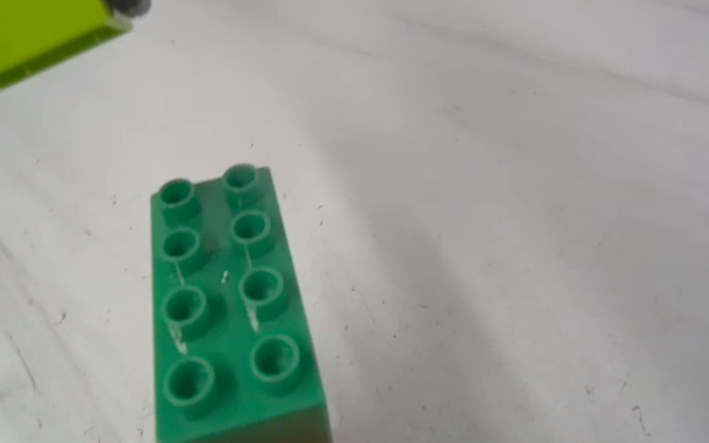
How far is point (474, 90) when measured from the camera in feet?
1.148

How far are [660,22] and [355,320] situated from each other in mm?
294

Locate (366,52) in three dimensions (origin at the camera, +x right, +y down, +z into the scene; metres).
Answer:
(0.007, -0.109, 0.384)

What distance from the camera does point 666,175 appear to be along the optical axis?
297 mm

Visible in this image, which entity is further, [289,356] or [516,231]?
[516,231]

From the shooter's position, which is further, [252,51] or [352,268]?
[252,51]

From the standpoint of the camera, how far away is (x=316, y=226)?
0.287m

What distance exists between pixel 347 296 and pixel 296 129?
0.118m

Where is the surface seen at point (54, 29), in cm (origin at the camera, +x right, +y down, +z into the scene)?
(-5.3, -3.2, 9.4)

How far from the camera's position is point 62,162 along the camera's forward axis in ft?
1.082

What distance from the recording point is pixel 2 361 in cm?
24.6

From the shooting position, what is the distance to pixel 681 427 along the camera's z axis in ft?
0.713

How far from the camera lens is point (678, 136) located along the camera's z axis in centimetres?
31.4

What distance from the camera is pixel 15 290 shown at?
0.271 meters

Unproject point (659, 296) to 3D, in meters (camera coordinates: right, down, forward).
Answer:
(0.129, 0.029, 0.252)

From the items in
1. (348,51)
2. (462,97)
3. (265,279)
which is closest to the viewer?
(265,279)

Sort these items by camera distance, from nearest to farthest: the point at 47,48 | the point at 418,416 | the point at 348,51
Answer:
1. the point at 47,48
2. the point at 418,416
3. the point at 348,51

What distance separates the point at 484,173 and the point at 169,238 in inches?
8.23

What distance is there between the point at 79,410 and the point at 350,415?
11.4cm

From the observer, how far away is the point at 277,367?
10.8cm

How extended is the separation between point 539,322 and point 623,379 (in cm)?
3.6

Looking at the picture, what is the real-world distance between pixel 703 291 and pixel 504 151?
0.111 m

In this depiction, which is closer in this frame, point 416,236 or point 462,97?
point 416,236
